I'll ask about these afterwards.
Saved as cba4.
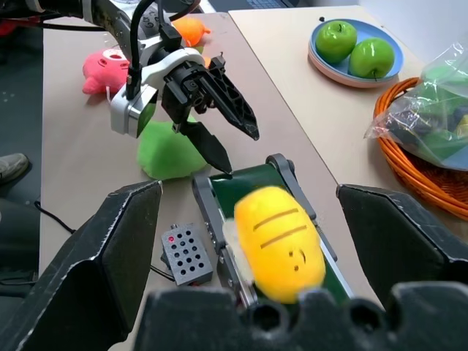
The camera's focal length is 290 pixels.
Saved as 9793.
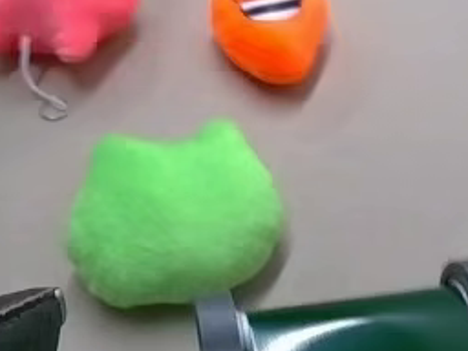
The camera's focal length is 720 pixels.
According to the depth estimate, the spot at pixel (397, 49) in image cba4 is 57.2 cm from the camera.
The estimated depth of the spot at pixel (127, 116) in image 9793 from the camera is 41.1 cm.
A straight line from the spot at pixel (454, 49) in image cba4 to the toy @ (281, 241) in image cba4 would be 39.5 cm long.
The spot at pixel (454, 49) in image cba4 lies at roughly 40.6 cm from the camera.
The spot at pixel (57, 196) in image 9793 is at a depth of 37.0 cm.
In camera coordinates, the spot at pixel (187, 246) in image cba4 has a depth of 30.1 cm.
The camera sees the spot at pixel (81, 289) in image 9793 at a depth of 33.0 cm.
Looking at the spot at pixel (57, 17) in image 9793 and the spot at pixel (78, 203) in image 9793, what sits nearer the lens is the spot at pixel (78, 203) in image 9793.
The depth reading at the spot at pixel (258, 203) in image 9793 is 32.6 cm.
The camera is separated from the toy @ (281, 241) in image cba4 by 24.1 cm.
